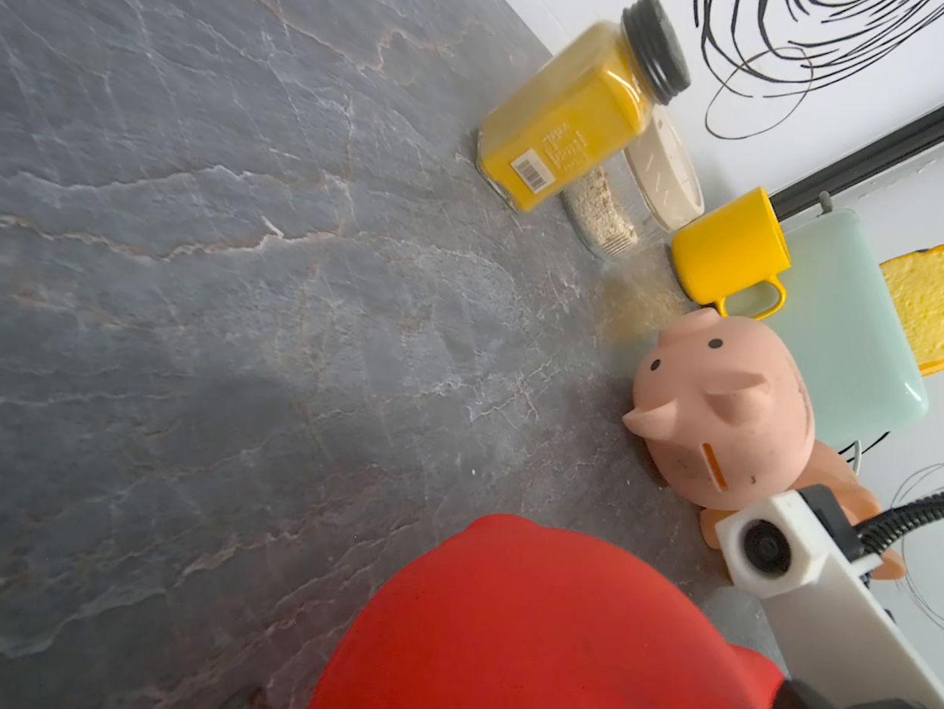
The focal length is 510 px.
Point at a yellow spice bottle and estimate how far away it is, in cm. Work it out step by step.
Location: (577, 115)
Edge pixels: (550, 61), (622, 148)
Apparent size = √((622 - 550)² + (148 - 61)²) = 113 px
Actual size ≈ 5.3 cm
Distance from the camera = focal length · actual size / apparent size = 510 · 5.3 / 113 = 23.9 cm
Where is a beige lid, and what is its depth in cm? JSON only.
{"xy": [658, 156], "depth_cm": 31.5}
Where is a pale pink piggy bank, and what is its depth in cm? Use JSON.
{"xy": [719, 418], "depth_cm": 28.4}
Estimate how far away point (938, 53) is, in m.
0.577
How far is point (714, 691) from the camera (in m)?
0.093
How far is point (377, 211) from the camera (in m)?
0.206
